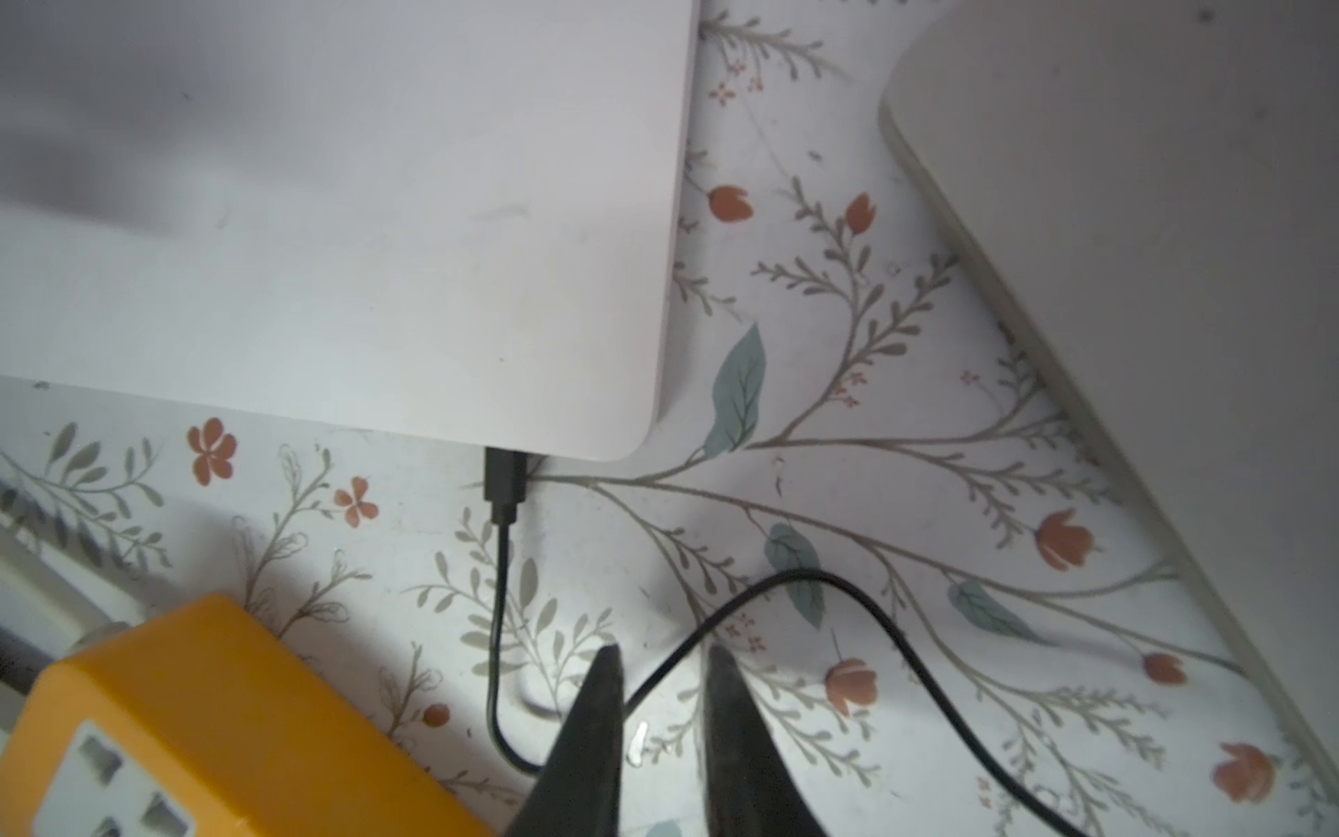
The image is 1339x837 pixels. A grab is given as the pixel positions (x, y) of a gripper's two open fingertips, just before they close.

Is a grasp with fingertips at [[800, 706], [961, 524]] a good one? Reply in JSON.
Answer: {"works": true}

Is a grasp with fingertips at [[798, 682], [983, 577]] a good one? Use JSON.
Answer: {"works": true}

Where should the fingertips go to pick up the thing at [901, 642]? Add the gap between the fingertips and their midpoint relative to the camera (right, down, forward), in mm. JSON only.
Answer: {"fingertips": [[833, 658], [927, 573]], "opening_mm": 27, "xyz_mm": [47, 42, 102]}

